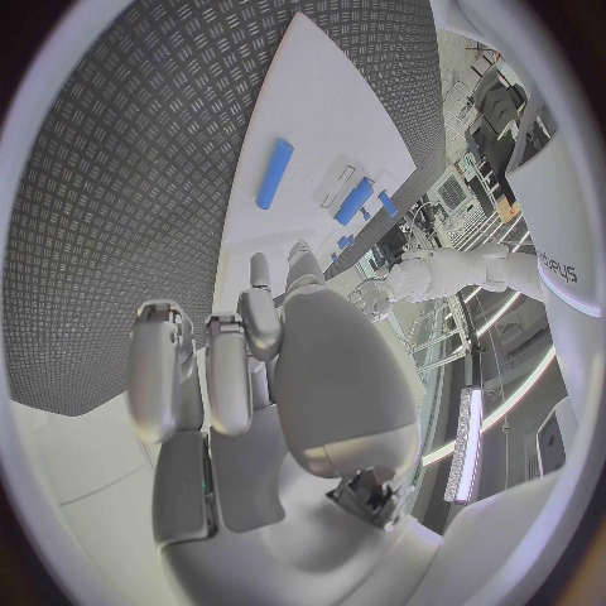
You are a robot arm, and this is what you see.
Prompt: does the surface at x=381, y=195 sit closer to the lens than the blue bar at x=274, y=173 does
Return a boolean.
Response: False

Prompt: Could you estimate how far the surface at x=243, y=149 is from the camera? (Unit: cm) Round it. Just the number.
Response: 10

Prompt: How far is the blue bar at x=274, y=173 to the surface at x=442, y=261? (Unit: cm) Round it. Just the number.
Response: 47

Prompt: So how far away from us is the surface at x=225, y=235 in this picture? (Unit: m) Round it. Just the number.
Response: 0.17

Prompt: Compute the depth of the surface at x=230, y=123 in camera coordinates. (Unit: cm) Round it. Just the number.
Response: 8

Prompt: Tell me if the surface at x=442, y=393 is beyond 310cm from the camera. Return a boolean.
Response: False

